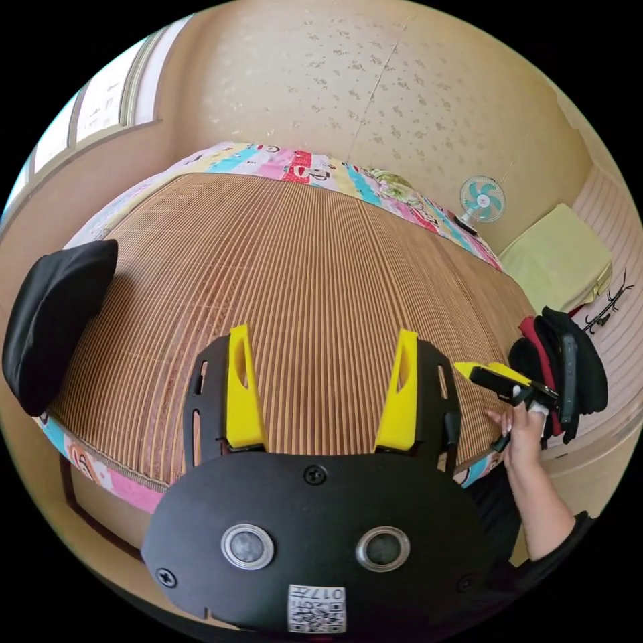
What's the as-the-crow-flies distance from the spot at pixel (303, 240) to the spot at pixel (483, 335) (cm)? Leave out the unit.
47.9
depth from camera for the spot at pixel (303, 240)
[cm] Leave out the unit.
34.0
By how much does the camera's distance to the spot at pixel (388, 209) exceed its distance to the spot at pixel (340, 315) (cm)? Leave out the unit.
33.9
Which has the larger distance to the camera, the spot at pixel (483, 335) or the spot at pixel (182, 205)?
spot at pixel (483, 335)
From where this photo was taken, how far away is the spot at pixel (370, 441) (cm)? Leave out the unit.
17.8
